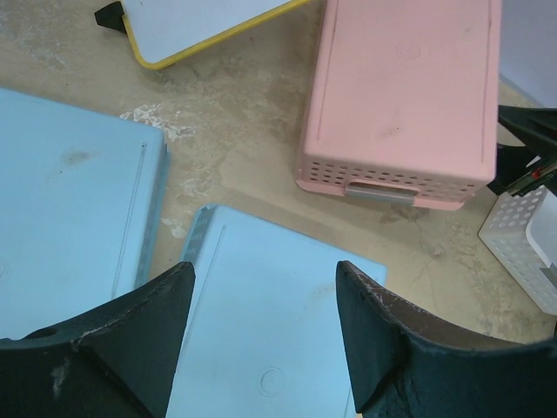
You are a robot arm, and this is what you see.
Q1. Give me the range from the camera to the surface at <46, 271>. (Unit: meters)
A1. 0.24 m

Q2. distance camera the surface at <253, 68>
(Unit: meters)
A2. 0.42 m

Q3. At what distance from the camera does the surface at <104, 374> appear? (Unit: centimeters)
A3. 7 cm

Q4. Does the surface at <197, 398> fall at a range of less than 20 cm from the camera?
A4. no

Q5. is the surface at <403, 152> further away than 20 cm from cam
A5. yes

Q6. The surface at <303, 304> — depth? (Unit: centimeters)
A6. 31 cm

